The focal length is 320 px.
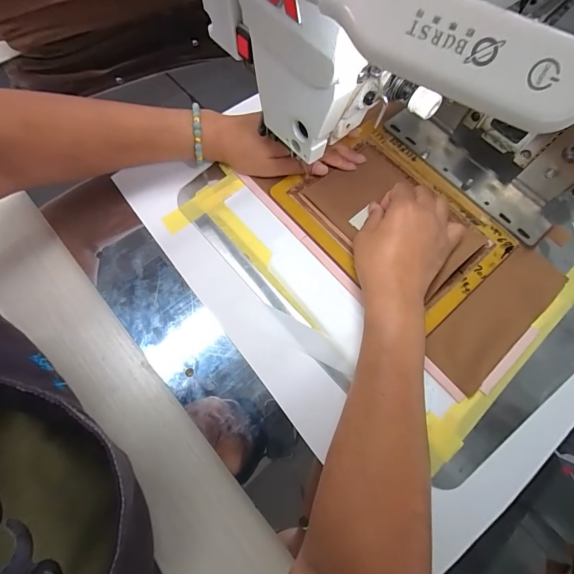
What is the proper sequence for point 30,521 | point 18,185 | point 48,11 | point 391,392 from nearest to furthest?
point 30,521 → point 391,392 → point 18,185 → point 48,11

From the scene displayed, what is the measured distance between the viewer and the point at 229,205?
1.204 feet

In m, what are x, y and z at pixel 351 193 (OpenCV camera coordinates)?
(0.075, -0.108, 0.372)

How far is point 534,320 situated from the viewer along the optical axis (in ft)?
1.063

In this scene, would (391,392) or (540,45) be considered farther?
(391,392)

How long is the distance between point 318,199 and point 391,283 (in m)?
0.146

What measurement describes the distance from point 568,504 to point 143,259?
2.111 ft

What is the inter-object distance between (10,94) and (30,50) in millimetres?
254

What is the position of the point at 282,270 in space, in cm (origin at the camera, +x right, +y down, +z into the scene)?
(-0.4, -1.8, 33.7)

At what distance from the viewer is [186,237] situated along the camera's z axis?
0.347 m

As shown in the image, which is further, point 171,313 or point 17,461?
point 171,313

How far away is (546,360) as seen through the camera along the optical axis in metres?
0.312

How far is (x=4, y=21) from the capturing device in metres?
0.411

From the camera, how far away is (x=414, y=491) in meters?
0.209

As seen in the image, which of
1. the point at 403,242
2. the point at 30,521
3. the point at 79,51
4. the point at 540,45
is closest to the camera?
the point at 540,45

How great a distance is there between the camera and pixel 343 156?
0.369 meters

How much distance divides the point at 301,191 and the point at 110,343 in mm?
257

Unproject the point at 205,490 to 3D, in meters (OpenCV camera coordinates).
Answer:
(-0.070, 0.175, 0.273)

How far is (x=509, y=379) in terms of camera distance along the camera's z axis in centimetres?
30.4

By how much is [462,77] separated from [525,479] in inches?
12.80

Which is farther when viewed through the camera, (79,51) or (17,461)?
(79,51)

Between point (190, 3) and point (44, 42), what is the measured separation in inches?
8.19

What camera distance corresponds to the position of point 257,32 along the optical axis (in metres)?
0.225
